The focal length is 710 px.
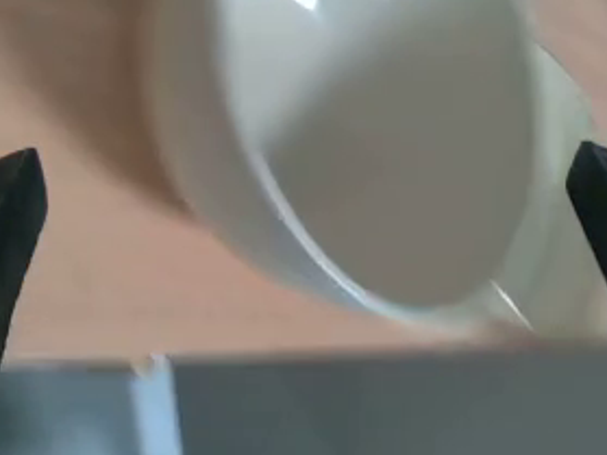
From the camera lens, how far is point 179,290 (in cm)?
20.3

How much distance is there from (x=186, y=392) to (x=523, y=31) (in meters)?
0.794

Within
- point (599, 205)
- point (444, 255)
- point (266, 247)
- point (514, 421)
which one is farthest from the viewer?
point (514, 421)

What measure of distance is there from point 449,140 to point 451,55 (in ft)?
0.099

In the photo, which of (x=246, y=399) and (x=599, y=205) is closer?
(x=599, y=205)

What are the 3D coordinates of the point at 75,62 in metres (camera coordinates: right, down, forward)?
(-0.061, -0.044, 0.185)

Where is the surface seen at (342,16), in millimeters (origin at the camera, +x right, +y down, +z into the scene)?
(13, -73, 245)

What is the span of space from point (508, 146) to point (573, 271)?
18.6 centimetres

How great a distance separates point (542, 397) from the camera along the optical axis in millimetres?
609

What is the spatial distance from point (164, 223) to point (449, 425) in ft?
1.746

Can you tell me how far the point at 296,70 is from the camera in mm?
243

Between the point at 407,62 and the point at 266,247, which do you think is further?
the point at 407,62

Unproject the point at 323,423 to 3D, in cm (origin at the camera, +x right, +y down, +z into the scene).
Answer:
(2.0, 21.0, 77.9)

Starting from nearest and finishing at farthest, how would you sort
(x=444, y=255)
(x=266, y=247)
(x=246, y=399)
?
(x=266, y=247) < (x=444, y=255) < (x=246, y=399)

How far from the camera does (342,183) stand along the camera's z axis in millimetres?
244

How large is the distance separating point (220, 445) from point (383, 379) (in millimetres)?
286

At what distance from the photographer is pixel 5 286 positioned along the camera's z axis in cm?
10.5

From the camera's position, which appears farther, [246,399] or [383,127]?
[246,399]

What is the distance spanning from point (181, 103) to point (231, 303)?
0.253 ft

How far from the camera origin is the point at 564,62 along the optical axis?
0.436 metres

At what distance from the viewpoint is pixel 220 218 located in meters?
0.173

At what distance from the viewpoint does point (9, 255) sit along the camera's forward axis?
0.108 meters

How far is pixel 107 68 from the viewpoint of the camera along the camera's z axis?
0.630 feet
